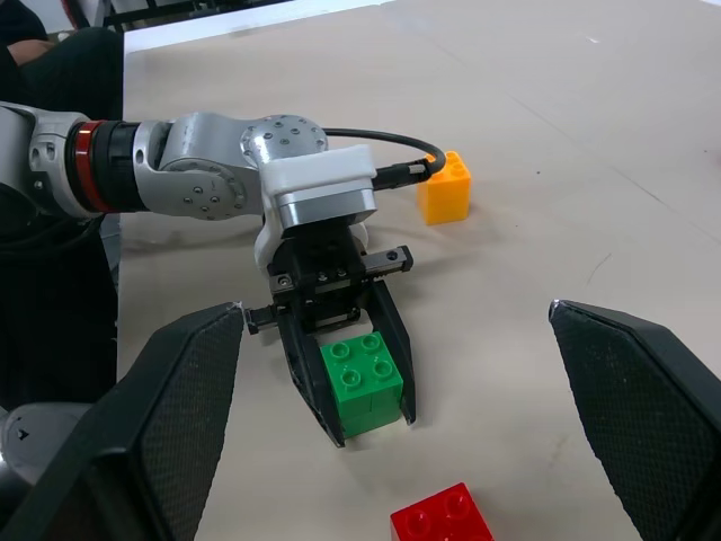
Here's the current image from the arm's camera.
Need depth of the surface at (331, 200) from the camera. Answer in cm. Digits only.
20.1

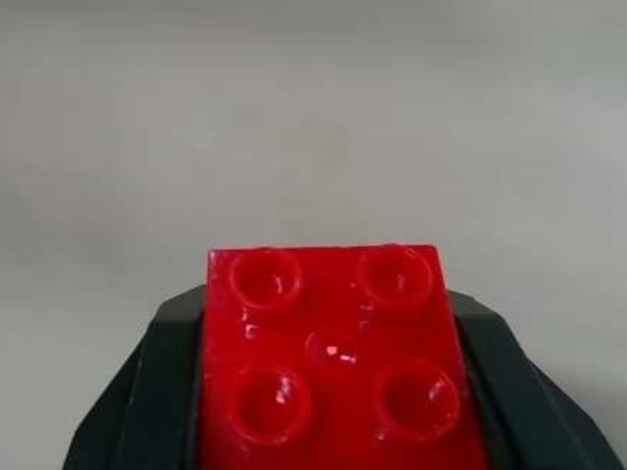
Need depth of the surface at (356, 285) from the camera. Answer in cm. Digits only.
7.1

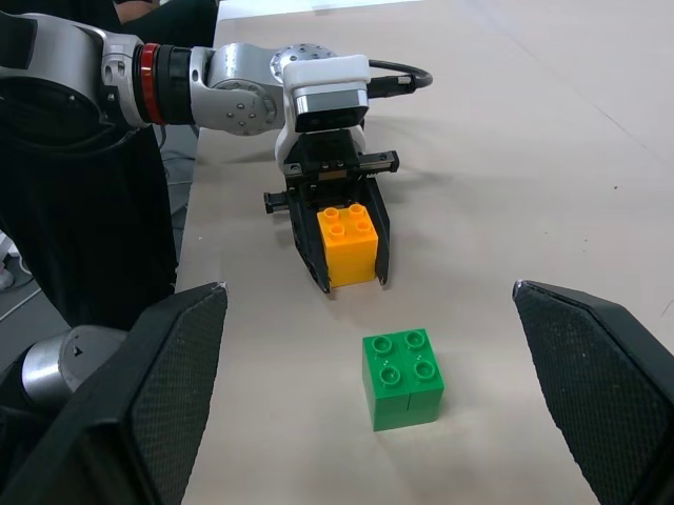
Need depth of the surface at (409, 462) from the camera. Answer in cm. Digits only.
18.5

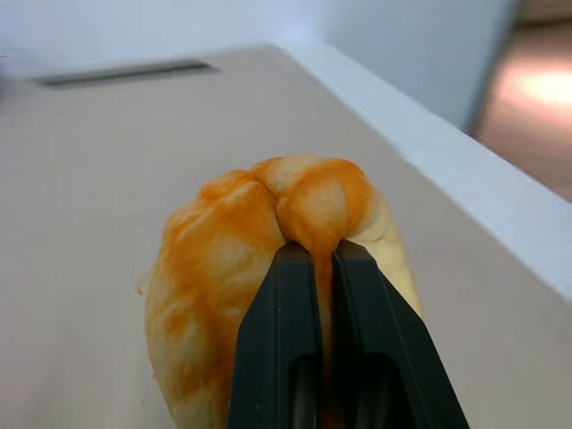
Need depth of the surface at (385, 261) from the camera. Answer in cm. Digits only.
11.0

